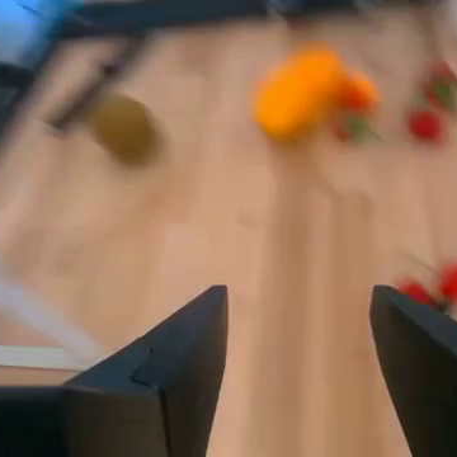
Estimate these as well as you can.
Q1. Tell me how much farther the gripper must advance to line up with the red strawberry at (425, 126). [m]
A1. 0.261 m

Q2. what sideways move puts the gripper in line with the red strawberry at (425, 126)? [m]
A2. 0.121 m to the right

